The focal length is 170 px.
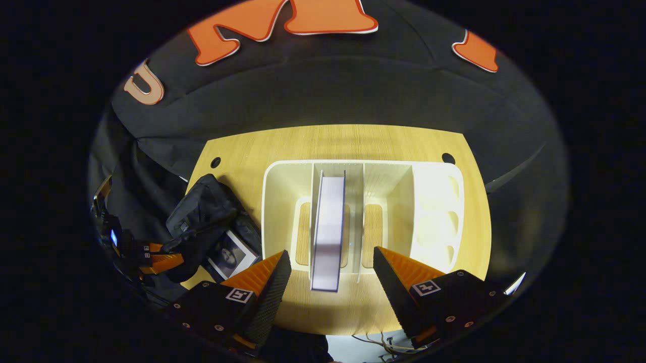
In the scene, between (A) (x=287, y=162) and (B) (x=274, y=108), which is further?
(B) (x=274, y=108)

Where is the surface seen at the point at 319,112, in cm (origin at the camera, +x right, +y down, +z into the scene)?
(-1.2, -24.3, 43.3)

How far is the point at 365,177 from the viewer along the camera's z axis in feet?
0.908

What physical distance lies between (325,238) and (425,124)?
0.524 m

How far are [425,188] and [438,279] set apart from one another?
187 mm

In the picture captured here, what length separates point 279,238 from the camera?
0.313 m

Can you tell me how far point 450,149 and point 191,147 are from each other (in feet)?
3.623

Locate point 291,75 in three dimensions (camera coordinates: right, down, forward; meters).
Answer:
(-0.071, -0.274, 0.273)

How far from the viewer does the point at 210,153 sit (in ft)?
1.810

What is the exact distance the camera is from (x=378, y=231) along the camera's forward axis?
35.7 cm

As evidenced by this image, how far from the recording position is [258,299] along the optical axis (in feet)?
0.216

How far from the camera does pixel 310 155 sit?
18.52 inches

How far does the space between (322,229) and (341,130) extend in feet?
1.372

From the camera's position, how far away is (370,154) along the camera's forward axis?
44.6cm

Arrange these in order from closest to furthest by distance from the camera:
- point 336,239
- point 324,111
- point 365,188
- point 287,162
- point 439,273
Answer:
point 439,273 < point 336,239 < point 287,162 < point 365,188 < point 324,111

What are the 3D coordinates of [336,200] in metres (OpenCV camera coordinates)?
(0.015, 0.019, 0.180)

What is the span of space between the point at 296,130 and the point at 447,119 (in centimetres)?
51.3

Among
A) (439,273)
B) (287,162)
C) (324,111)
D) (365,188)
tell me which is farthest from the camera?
(324,111)

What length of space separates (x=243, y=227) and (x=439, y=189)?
448 mm

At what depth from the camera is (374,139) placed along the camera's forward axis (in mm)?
464

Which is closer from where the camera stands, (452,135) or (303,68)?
(303,68)

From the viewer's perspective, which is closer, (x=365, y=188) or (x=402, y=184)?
(x=402, y=184)

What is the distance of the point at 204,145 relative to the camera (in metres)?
0.595
